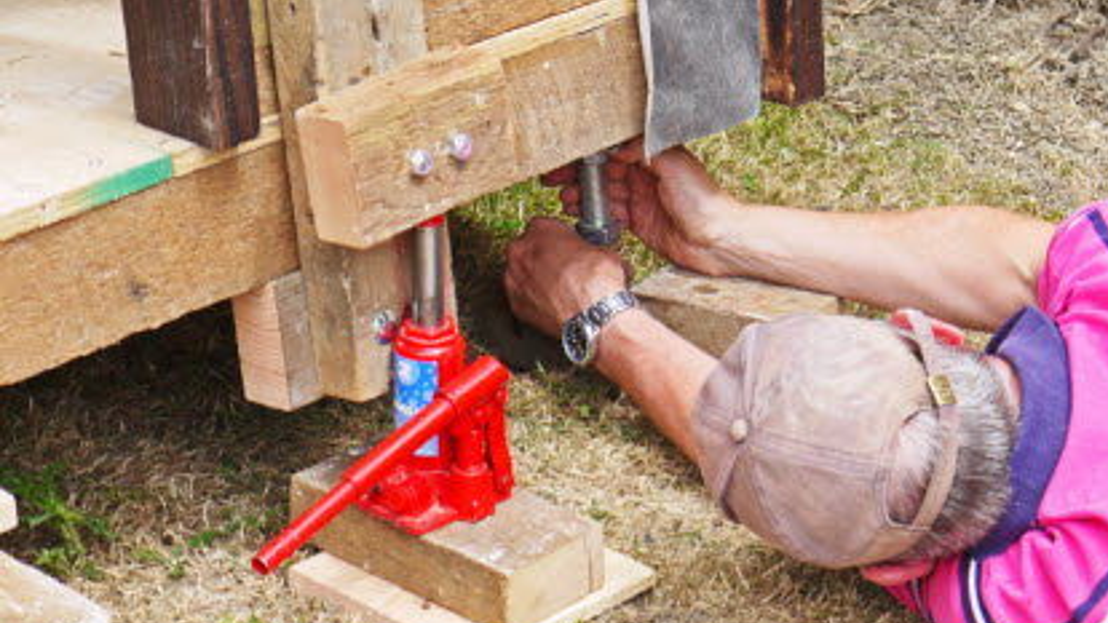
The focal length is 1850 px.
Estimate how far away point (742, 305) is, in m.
3.188
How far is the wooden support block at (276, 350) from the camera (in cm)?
253.9
